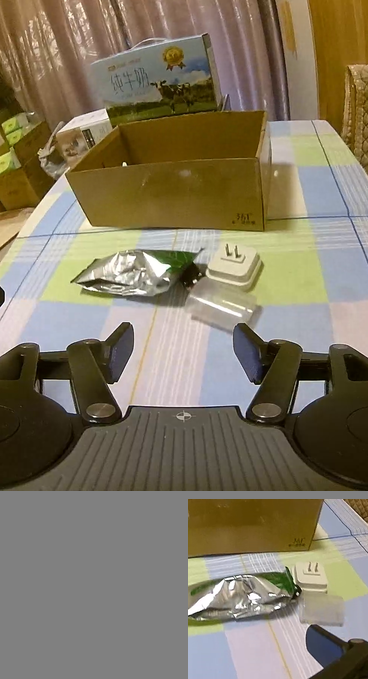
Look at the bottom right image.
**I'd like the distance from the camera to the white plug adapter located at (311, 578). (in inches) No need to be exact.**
17 inches

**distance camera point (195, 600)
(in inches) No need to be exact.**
14 inches

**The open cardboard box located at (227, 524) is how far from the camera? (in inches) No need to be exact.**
16 inches

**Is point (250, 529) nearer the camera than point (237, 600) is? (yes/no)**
no

